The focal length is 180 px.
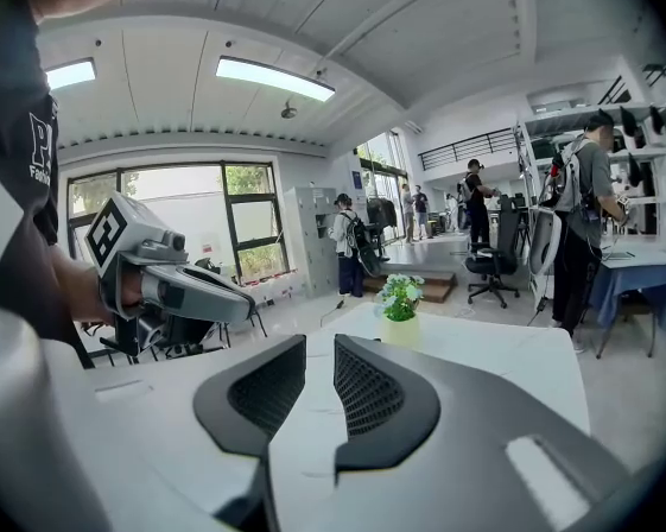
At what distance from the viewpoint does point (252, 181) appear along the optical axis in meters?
2.857

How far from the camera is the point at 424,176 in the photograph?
5030 millimetres

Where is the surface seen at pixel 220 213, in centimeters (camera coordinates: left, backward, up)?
(185.8, -254.3, 85.3)

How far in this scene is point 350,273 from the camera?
2.817 m

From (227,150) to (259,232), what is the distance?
151.1 centimetres

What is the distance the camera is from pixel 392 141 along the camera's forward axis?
453.3 centimetres

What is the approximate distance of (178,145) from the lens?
169.6 cm

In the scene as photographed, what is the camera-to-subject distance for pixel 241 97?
4.777 ft

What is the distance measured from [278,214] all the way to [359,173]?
2415 millimetres

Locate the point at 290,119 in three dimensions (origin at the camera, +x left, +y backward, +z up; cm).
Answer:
(62.7, -218.1, 224.4)

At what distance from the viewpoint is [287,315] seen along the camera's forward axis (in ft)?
8.061

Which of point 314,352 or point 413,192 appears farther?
point 413,192

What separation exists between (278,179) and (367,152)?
9.192ft

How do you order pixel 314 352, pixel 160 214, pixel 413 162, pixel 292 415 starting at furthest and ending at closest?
1. pixel 413 162
2. pixel 160 214
3. pixel 314 352
4. pixel 292 415

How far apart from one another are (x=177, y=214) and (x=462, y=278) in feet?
14.648

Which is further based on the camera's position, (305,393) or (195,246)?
(195,246)

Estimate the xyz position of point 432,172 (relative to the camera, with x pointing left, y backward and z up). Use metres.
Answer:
(-3.188, -4.842, 2.854)

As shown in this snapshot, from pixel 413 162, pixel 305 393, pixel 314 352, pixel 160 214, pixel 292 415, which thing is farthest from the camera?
pixel 413 162

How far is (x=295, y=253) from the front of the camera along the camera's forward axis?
307.3 cm

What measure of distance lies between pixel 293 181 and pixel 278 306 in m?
2.279

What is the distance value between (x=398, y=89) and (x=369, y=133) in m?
0.908

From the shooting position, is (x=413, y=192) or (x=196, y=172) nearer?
(x=196, y=172)

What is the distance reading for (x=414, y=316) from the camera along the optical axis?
44.8cm
